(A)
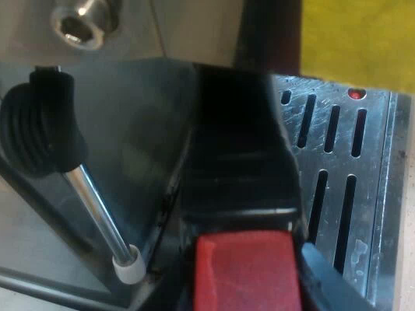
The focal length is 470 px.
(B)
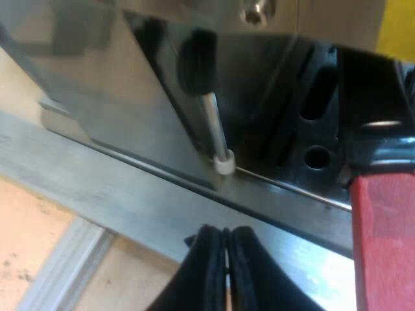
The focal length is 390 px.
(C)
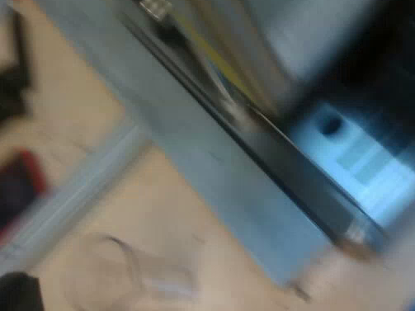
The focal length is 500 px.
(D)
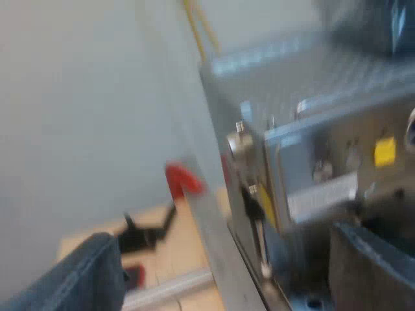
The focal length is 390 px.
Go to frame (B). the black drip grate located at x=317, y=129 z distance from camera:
30 centimetres
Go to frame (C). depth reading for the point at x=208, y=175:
39 centimetres
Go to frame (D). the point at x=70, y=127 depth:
81 centimetres
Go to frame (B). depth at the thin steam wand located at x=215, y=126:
22 centimetres
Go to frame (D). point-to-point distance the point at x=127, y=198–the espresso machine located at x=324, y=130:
65 centimetres
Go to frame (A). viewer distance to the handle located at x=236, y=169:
11 centimetres
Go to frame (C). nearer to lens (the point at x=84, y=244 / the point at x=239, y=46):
the point at x=239, y=46
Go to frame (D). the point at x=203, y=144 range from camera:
89 centimetres
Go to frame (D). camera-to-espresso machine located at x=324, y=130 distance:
33 centimetres
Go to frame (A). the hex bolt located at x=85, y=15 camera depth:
8 centimetres
